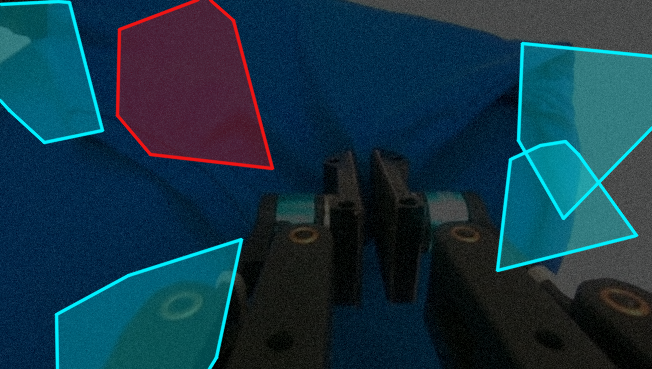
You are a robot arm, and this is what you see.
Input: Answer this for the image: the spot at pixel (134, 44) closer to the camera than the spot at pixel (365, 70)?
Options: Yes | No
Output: No
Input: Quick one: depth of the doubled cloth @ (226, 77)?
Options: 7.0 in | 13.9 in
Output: 7.0 in
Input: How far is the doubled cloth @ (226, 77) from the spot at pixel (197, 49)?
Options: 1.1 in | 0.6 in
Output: 1.1 in
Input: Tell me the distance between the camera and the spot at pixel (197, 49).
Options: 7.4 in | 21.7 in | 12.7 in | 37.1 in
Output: 7.4 in
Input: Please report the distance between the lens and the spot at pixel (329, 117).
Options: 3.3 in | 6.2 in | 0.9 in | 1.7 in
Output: 6.2 in
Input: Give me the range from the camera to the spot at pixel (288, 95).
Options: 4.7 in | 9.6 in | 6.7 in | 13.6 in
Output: 6.7 in
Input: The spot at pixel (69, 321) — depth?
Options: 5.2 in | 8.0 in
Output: 5.2 in
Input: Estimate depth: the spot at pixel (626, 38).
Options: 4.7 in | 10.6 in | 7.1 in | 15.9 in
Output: 7.1 in
